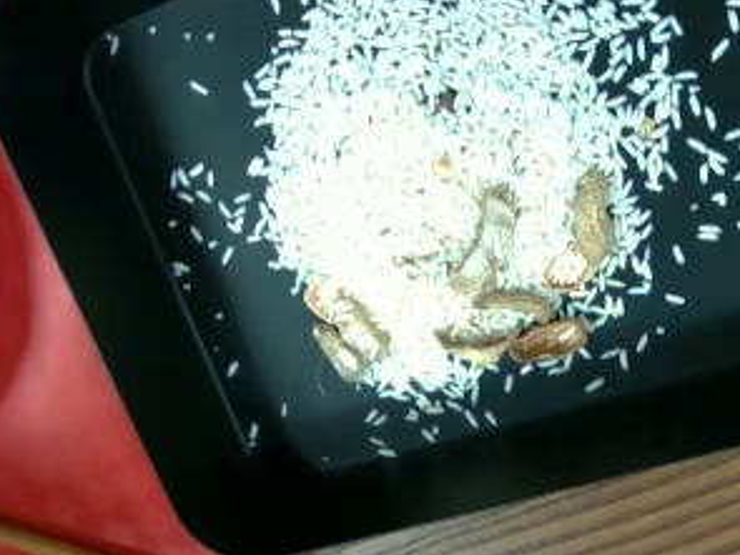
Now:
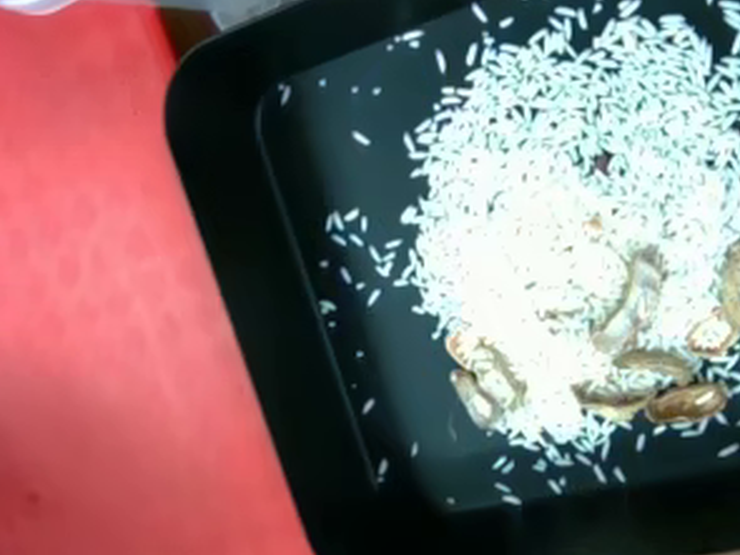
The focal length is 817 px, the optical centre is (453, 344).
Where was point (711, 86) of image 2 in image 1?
[549, 16]
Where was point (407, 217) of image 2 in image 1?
[254, 169]
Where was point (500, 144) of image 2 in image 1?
[343, 86]
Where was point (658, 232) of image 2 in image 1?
[508, 168]
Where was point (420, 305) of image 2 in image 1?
[276, 260]
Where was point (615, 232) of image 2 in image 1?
[466, 171]
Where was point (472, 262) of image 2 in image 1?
[325, 211]
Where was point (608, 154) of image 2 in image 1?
[452, 91]
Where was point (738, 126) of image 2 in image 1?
[579, 56]
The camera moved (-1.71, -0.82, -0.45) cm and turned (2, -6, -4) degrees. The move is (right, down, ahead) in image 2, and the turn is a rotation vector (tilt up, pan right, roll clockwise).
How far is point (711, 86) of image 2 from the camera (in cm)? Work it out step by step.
Match in image 1: (549, 16)
Lens distortion: small
Without the rotation = (549, 16) rotated by (-2, 6, 4) degrees = (657, 53)
Parallax in x = 657 - 711 = -54 px
Pixels from centre = 657 - 453 = 204 px
Depth = (focal length * move right - pixels from centre * move ahead) / parallax = (817 * (-1.71) - 204 * (-0.45)) / (-54) = (-1397.07 - (-91.8)) / (-54) = -1305.27 / (-54) = 24.2 cm
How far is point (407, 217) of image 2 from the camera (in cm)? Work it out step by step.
Match in image 1: (254, 169)
Lens distortion: small
Without the rotation = (254, 169) rotated by (-2, 6, 4) degrees = (355, 191)
Parallax in x = 355 - 407 = -52 px
Pixels from centre = 355 - 453 = -98 px
Depth = (focal length * move right - pixels from centre * move ahead) / parallax = (817 * (-1.71) - (-98) * (-0.45)) / (-52) = (-1397.07 - 44.1) / (-52) = -1441.17 / (-52) = 27.7 cm
